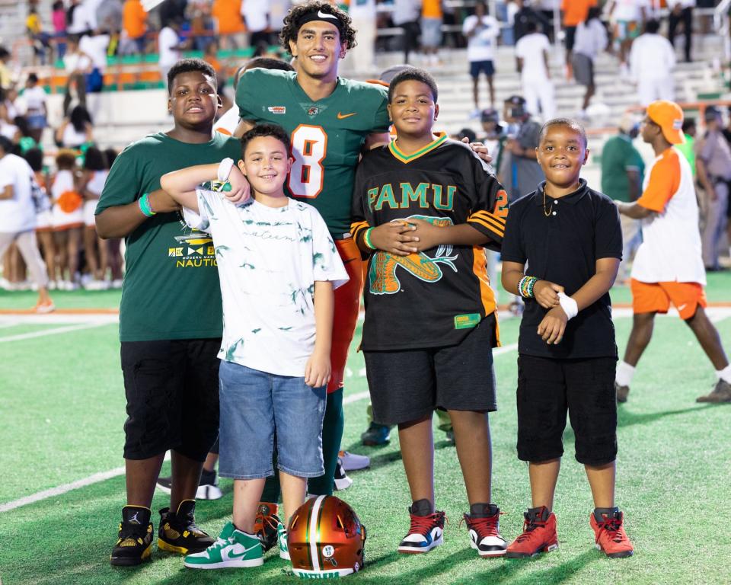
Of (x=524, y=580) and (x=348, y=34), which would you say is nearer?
(x=524, y=580)

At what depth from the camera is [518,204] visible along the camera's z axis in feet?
15.2

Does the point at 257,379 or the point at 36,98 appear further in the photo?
the point at 36,98

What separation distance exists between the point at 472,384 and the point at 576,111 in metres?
17.1

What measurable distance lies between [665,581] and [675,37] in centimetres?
1945

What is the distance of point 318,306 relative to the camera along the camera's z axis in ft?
14.4

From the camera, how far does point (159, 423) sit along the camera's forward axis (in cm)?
457

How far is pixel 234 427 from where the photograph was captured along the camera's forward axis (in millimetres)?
4434

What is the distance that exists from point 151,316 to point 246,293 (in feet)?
1.59

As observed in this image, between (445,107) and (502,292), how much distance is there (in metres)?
8.69

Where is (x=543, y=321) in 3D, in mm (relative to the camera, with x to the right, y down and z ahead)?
(707, 117, 4352)

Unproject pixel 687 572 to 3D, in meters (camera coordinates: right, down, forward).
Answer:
(1.23, 1.07, 4.20)

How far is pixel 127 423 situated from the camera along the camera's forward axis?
15.1 feet

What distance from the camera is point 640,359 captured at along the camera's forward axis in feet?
30.0

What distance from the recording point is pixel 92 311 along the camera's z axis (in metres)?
13.4

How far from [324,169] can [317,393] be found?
100cm

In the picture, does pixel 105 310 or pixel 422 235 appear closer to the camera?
pixel 422 235

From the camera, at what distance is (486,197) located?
4641 millimetres

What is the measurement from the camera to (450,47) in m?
23.8

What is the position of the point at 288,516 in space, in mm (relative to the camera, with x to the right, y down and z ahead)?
(-310, 907, 4426)

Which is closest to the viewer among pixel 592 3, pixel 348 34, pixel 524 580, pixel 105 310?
pixel 524 580

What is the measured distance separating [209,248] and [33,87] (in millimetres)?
18921

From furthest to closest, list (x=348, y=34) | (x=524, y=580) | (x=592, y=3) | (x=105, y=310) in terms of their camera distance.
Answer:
(x=592, y=3)
(x=105, y=310)
(x=348, y=34)
(x=524, y=580)
